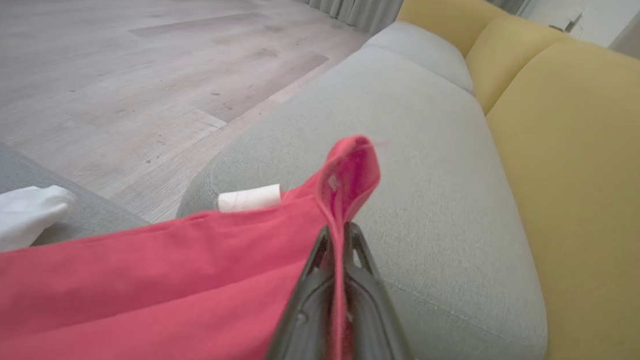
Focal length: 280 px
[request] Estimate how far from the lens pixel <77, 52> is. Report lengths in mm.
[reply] 1114
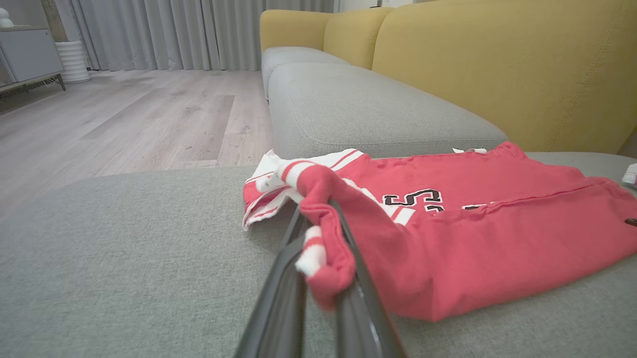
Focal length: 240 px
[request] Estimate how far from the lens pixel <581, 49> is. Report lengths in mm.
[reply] 482
